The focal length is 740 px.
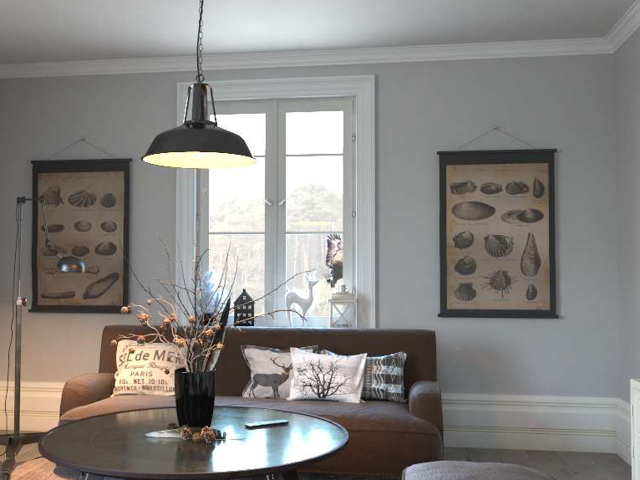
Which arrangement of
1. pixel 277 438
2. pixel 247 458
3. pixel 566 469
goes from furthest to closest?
pixel 566 469 > pixel 277 438 > pixel 247 458

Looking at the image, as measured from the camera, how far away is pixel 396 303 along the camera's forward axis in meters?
5.18

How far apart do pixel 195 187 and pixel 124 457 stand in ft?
9.47

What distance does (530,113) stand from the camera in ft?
16.8

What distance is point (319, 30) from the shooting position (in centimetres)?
480

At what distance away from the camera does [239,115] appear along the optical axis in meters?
5.40

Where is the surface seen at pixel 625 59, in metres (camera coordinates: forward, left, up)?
(4.85, -1.95, 1.15)

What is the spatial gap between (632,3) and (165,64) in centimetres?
311

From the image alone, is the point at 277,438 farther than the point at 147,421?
No

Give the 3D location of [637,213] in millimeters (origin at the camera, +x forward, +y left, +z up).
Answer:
(4627, -1931, 161)

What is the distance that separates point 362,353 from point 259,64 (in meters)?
2.21

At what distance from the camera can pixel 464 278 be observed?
5.10 m

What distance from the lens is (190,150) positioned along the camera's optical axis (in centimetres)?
297

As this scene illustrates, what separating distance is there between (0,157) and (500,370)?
157 inches

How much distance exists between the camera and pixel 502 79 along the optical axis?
203 inches

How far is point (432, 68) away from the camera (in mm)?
5215

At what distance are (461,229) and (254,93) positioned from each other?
1.76 meters

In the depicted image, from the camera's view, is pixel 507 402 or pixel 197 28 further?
pixel 507 402

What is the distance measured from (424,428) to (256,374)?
108 cm

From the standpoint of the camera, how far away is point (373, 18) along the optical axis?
4.59 m

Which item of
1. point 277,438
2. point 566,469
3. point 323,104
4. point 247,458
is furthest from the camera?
point 323,104

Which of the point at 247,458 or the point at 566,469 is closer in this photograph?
the point at 247,458

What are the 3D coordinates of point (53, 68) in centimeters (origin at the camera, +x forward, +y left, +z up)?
(548, 200, 129)
